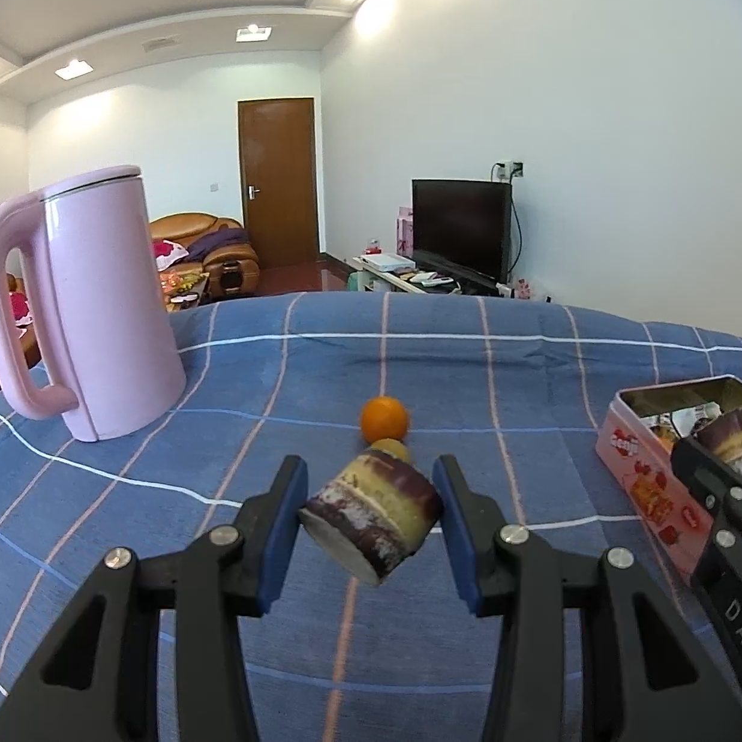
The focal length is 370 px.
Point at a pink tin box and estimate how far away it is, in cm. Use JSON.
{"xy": [631, 450], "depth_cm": 19.4}
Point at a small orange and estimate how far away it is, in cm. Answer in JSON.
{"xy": [384, 418], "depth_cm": 24.3}
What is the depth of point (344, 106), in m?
2.921
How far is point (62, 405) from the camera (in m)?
0.211
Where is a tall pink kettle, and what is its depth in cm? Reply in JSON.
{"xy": [81, 231], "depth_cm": 18.9}
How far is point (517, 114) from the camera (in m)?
1.257
